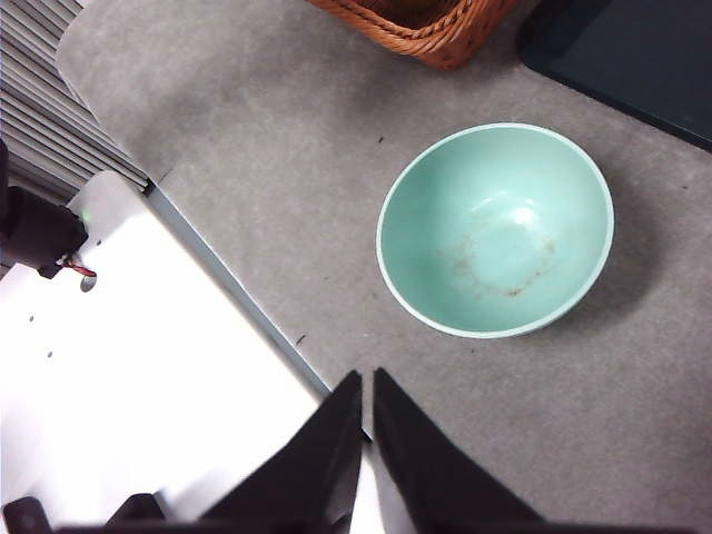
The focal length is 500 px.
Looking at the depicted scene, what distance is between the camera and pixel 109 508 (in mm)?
358

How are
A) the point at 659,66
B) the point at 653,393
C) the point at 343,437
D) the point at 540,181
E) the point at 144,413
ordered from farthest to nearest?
1. the point at 144,413
2. the point at 659,66
3. the point at 540,181
4. the point at 653,393
5. the point at 343,437

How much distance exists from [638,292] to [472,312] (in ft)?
0.29

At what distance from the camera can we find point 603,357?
0.27 metres

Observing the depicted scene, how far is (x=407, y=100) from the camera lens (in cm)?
37.9

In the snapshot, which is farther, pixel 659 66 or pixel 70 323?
pixel 70 323

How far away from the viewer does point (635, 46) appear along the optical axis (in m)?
0.32

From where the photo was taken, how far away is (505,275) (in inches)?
11.87

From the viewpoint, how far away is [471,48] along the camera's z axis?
35.5 centimetres

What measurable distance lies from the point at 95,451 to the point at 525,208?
0.36 meters

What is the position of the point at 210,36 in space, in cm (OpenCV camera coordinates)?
(-15.4, -23.0, 50.6)

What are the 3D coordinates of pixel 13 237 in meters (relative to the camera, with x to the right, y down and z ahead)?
(-0.296, -0.024, 0.424)

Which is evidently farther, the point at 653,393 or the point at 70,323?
the point at 70,323

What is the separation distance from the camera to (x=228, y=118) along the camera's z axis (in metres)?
0.45

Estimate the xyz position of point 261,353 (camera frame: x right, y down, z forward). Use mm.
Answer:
(-73, 62, 354)

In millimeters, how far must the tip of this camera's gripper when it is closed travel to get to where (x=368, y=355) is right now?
200

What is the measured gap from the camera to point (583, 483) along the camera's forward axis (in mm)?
252

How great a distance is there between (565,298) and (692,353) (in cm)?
7.4

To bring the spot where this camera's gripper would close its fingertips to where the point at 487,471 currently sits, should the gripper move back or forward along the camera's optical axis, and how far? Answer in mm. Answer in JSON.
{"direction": "forward", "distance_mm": 148}

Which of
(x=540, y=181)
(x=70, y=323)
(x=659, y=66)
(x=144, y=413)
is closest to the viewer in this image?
(x=540, y=181)

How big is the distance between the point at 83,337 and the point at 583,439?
390 millimetres

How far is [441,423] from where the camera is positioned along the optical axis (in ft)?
0.95

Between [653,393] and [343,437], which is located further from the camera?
[653,393]

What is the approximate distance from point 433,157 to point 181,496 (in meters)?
0.28

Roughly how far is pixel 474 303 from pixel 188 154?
0.993 feet

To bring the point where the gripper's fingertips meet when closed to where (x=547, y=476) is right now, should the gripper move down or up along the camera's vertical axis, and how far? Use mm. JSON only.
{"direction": "down", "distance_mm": 79}

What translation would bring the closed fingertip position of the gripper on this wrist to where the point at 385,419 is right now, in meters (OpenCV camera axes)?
(0.003, 0.000, -0.028)
